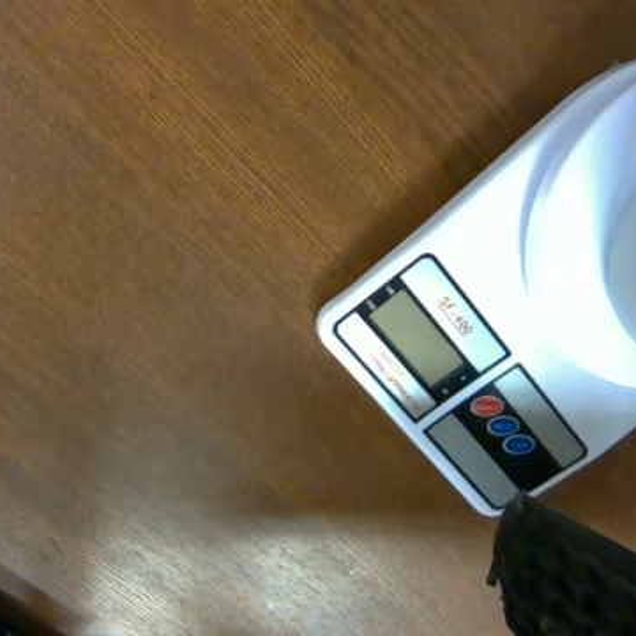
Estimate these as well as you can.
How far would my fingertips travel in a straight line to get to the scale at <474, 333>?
It's 20.4 centimeters.
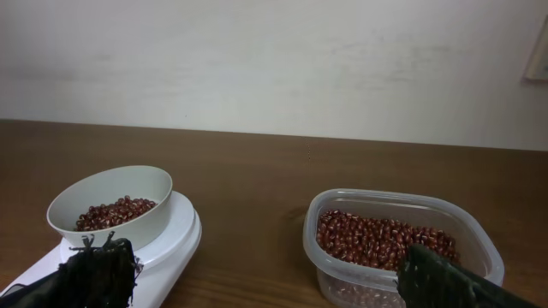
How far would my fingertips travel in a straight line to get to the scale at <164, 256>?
It's 23.3 centimeters.
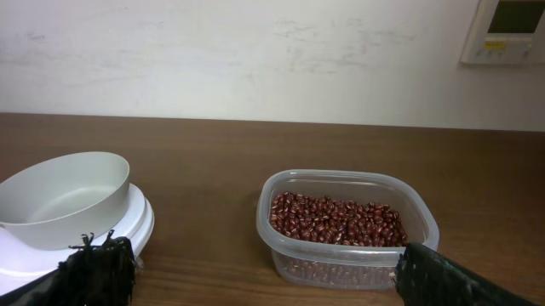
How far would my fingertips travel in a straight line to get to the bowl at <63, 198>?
It's 32.7 centimeters.
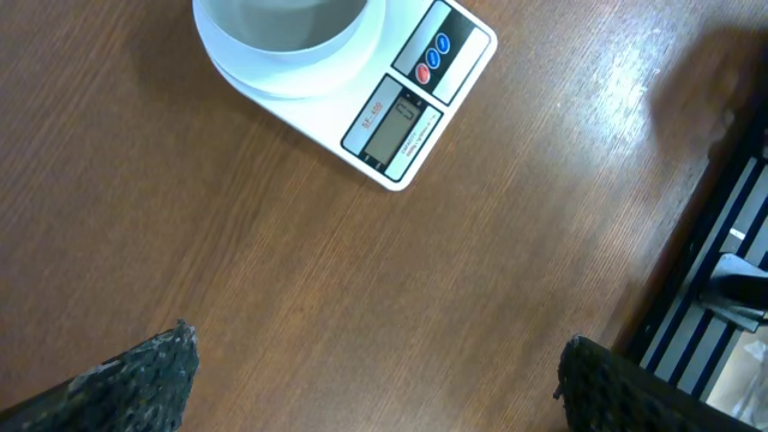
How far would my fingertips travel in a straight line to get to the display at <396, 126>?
It's 23.5 centimeters.
